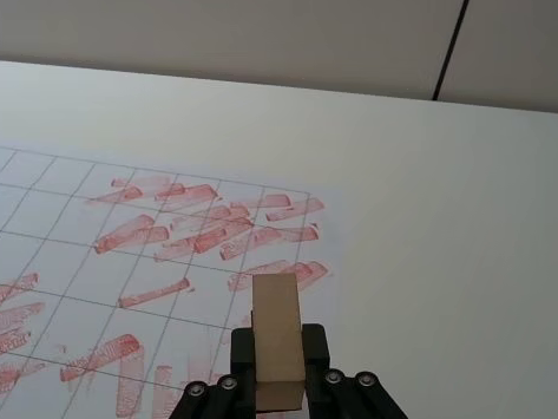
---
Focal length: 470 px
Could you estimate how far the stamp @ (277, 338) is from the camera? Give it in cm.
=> 16 centimeters
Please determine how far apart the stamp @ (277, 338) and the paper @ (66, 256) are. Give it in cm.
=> 19 centimeters
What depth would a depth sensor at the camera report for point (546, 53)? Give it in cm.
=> 39 centimeters
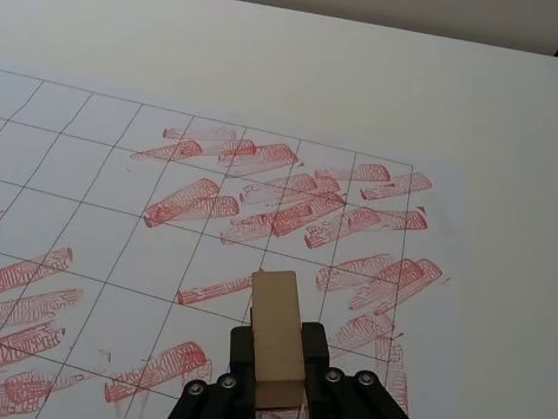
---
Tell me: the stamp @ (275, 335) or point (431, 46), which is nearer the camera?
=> the stamp @ (275, 335)
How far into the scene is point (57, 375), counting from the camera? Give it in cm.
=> 18 centimeters
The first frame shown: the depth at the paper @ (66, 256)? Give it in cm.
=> 29 centimeters
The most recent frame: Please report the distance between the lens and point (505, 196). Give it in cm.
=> 26 centimeters
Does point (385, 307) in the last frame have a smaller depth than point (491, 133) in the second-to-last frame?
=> yes
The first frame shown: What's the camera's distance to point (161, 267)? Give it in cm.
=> 29 centimeters
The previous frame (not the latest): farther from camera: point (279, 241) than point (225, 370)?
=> yes
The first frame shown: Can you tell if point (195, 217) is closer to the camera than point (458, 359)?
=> no
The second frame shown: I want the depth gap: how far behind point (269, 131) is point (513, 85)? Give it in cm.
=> 4 centimeters
